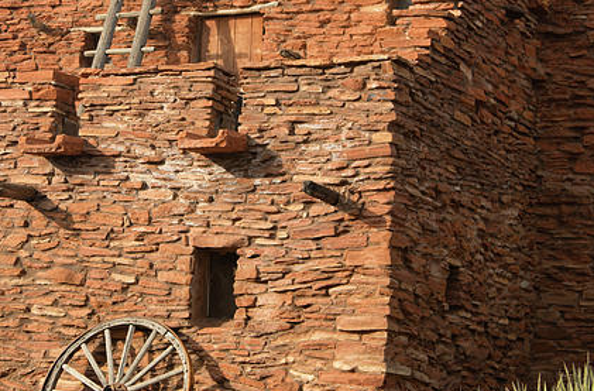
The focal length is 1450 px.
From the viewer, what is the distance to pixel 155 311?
1499 cm

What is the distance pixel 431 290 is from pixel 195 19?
664 centimetres

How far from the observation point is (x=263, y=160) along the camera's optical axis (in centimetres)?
1476

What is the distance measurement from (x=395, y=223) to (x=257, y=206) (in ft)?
4.84

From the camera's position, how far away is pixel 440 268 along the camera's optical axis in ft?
49.5

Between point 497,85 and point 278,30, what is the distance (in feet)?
11.7

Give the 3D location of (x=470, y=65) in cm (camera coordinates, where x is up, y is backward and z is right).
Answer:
(144, -1600, 193)

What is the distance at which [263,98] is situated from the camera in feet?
48.8

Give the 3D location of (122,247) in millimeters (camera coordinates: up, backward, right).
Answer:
(-546, -15344, -1839)

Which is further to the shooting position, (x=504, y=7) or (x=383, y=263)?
(x=504, y=7)

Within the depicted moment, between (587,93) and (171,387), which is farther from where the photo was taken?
(587,93)

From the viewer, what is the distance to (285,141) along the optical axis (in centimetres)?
1469

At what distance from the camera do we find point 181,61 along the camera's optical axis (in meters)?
19.6

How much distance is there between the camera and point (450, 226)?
15.4 metres

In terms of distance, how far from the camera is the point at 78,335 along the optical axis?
15.4 meters

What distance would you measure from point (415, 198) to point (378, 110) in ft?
3.23

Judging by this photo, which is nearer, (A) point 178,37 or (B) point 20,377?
(B) point 20,377

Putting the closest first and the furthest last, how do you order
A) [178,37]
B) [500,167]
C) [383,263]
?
1. [383,263]
2. [500,167]
3. [178,37]

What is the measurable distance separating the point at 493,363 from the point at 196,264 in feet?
12.0

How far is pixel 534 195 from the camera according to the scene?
57.1ft

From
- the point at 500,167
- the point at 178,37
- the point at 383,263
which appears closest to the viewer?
the point at 383,263

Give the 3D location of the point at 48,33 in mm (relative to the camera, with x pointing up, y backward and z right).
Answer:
(2311, -20629, -3537)

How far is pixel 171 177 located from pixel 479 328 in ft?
12.3
